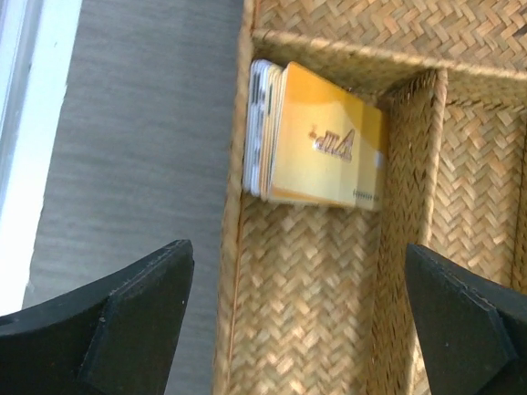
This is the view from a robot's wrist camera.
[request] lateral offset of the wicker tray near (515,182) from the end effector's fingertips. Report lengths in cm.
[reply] 13.0 cm to the right
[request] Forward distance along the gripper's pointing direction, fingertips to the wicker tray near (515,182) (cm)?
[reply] 7.7 cm
